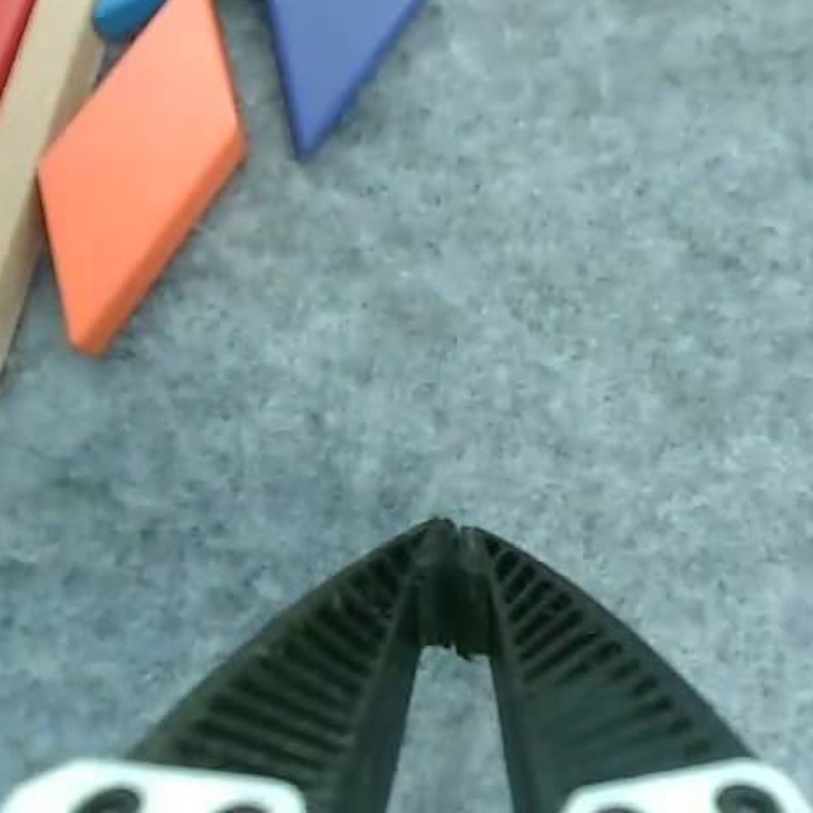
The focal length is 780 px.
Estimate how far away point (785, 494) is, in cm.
14.4
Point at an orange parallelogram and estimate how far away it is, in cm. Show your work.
Location: (135, 170)
Endpoints: (75, 116), (205, 209)
Span in pixels = √((205 − 75)² + (209 − 116)²) = 160 px
Actual span ≈ 2.7 cm
Depth = focal length × actual span ÷ span in pixels = 780 × 2.7 ÷ 160 = 13.2 cm
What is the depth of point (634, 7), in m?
0.161
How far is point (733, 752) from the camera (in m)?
0.081
